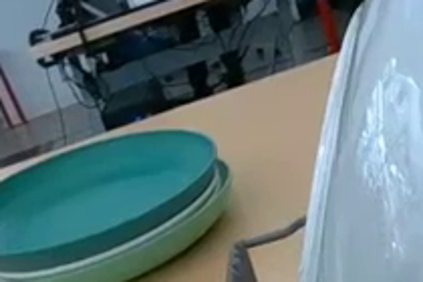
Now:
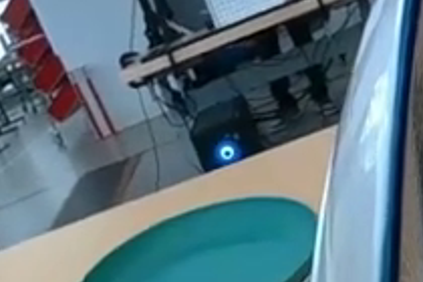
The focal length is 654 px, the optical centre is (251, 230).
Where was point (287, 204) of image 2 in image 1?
[189, 136]
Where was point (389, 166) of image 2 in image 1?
moved
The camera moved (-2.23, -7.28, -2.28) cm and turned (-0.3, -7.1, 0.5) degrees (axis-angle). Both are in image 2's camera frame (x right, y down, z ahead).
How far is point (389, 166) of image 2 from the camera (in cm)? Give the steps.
In image 1: it moved, so can't triangulate
Estimated depth: about 7.9 cm
